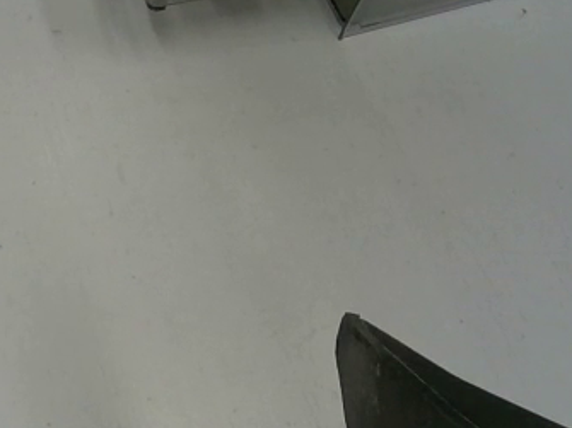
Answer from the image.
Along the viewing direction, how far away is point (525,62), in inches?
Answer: 19.6in
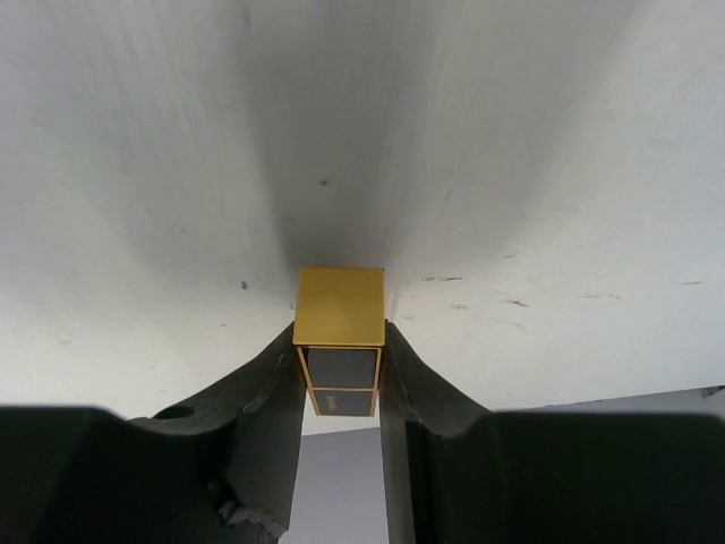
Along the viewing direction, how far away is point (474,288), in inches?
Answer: 6.4in
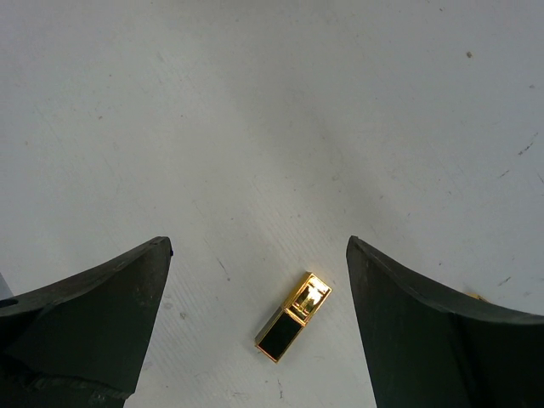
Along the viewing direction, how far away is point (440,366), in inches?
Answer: 2.7in
